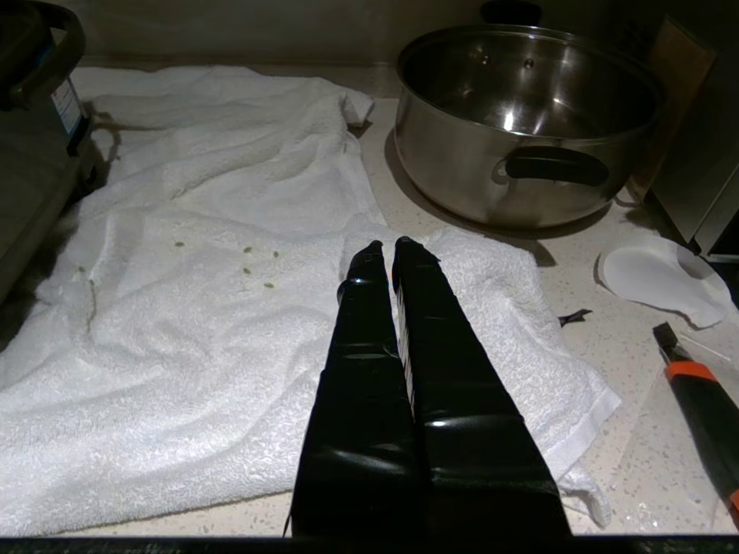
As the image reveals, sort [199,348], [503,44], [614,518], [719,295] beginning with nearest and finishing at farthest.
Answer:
1. [614,518]
2. [199,348]
3. [719,295]
4. [503,44]

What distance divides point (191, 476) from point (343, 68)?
1.798 feet

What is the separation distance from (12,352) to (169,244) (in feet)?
0.475

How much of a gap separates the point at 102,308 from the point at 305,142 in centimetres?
27.5

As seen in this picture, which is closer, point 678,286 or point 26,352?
point 26,352

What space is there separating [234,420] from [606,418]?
0.241 m

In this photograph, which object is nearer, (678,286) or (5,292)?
(5,292)

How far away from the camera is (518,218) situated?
0.459 metres

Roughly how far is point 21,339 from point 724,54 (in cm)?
59.6

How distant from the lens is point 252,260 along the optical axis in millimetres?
428

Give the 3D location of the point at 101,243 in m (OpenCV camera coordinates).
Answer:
(-0.232, -0.029, 0.426)

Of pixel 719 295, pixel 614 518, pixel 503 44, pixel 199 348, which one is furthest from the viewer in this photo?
pixel 503 44

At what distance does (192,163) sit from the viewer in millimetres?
506

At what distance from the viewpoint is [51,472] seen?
0.971ft

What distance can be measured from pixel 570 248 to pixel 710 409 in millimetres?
179

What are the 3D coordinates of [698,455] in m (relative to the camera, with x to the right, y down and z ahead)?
(0.224, 0.121, 0.340)

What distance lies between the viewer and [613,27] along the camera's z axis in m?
0.592

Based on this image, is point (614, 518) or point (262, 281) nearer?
point (614, 518)

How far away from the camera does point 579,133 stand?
53.5 cm

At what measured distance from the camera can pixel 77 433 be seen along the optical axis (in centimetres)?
31.2

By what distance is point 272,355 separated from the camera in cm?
36.1

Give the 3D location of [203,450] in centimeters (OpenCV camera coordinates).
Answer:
(-10.4, 11.0, 31.0)

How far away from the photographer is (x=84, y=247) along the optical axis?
421 mm
